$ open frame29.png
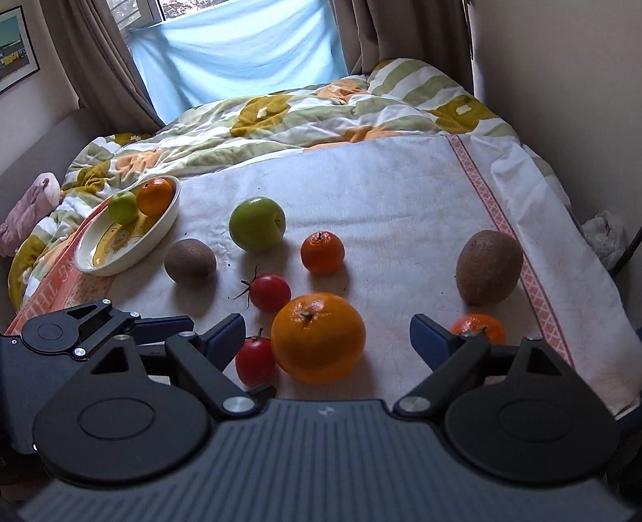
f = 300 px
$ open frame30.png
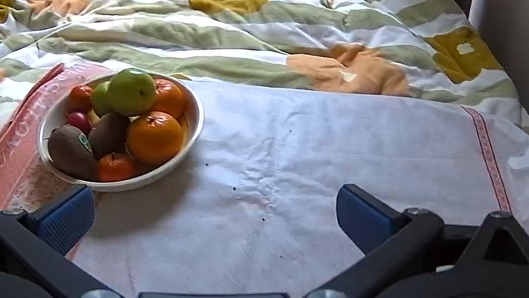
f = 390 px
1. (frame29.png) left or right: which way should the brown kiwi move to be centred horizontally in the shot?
left
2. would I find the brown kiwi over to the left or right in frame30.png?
left
